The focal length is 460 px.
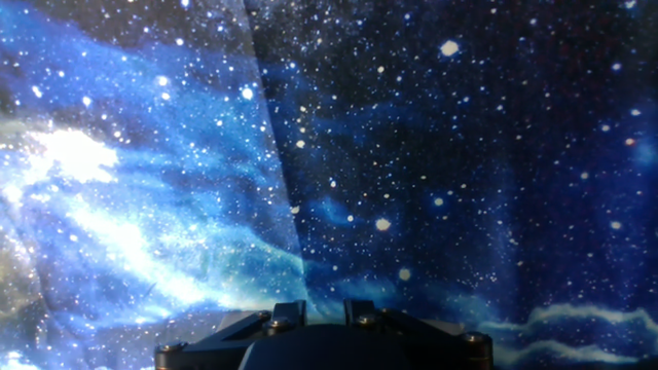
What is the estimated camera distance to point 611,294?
298mm

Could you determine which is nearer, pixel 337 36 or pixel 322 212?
pixel 337 36

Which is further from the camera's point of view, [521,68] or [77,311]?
[77,311]

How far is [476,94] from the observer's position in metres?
0.26

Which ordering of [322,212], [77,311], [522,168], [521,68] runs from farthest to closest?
[77,311]
[322,212]
[522,168]
[521,68]

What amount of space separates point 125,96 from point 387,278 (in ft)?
0.66

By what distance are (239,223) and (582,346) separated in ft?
0.81

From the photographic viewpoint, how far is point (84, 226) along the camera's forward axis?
0.32 meters

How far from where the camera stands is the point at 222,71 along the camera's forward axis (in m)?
0.27

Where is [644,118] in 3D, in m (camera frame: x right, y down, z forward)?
(0.168, -0.033, 0.252)

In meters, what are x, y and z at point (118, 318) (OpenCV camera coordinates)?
(-0.161, 0.104, 0.352)

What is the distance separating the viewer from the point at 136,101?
28.1 cm

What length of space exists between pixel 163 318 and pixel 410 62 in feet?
0.84

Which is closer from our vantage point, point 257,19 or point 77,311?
point 257,19

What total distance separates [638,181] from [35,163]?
37.3 centimetres

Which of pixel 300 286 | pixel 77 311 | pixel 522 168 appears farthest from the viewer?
pixel 77 311

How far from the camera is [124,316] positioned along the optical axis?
1.149 feet

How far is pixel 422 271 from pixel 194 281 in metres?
0.16

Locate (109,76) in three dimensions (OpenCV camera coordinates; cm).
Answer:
(-13.2, -6.1, 27.7)

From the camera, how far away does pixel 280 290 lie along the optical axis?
325 millimetres

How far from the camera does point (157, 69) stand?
0.27 metres

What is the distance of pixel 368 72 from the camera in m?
0.26

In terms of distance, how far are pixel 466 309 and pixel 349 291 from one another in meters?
0.08
